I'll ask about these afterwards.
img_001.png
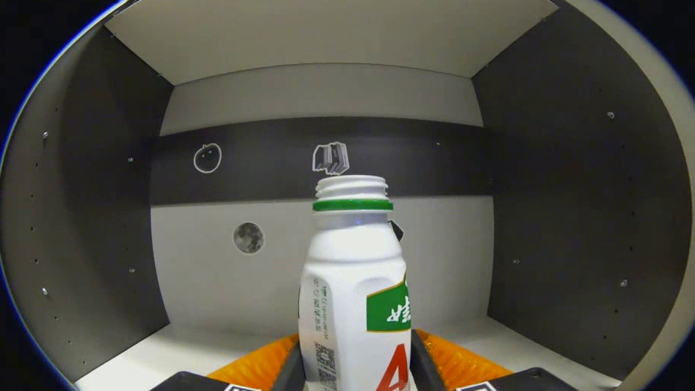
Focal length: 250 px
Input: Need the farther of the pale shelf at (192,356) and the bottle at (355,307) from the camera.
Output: the pale shelf
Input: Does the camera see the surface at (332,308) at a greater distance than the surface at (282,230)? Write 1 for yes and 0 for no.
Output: 0
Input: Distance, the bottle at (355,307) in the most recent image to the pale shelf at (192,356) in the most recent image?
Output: 278 mm
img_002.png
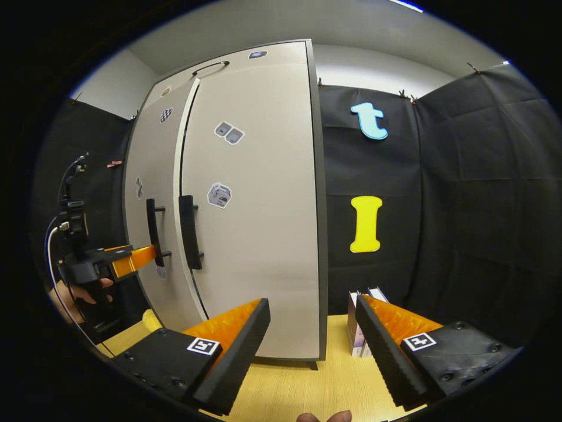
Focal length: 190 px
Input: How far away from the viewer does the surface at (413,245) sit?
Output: 845 mm
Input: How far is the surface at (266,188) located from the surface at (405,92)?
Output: 1297 mm
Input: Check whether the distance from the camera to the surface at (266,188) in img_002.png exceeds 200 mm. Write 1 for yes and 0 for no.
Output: 1
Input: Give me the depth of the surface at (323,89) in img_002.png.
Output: 862 mm
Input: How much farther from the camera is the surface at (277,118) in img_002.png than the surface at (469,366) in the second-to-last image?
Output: 223 mm
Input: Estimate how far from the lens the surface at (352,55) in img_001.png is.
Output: 302 mm
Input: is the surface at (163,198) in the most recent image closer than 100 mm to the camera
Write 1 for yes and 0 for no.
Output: 0
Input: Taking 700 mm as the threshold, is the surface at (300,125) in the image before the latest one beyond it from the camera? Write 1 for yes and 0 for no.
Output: 0
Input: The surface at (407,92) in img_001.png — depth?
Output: 317 mm
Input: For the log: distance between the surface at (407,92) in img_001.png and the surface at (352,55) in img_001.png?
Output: 103 mm
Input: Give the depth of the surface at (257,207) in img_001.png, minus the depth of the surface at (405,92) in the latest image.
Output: -523 mm
